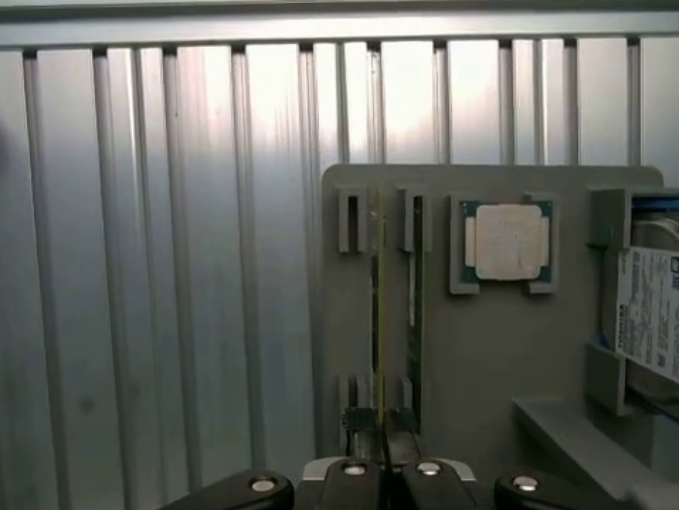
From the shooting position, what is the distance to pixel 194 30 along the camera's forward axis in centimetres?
32.5

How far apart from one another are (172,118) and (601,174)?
259 mm

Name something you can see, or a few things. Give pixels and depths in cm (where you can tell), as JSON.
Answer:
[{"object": "CPU", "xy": [509, 244], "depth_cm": 31.6}, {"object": "tray", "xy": [495, 371], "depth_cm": 33.5}, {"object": "ram", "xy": [382, 313]}]

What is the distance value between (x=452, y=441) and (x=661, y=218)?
0.172m

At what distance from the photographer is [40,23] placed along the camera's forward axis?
32.2 cm

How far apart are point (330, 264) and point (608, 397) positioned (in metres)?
0.175

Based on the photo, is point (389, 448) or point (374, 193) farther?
point (374, 193)

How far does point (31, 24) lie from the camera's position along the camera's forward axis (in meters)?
0.322

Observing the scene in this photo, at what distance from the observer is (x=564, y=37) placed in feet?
1.090

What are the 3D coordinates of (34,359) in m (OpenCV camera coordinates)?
(-0.182, 0.062, 0.335)

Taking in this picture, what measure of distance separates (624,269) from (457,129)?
124 millimetres

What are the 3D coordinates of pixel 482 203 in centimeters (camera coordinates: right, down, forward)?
(8.2, -3.0, 31.7)

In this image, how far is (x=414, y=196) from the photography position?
304 millimetres

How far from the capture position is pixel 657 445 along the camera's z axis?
1.154 feet

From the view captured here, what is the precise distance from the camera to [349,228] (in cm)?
31.0

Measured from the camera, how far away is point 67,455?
340 millimetres

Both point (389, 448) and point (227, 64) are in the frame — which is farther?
point (227, 64)
